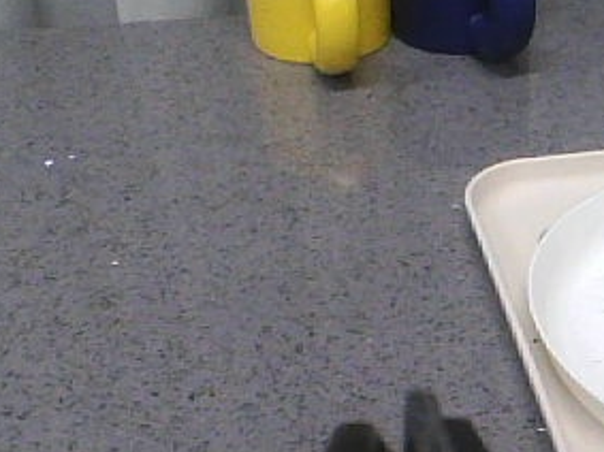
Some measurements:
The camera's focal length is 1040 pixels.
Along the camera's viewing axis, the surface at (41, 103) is 23.9 inches out.
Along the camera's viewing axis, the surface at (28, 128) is 22.9 inches out.
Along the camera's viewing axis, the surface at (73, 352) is 16.3 inches out.
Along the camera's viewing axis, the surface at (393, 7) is 25.1 inches out.
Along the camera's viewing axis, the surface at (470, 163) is 20.3 inches out.
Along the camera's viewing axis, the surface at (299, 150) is 21.2 inches out.
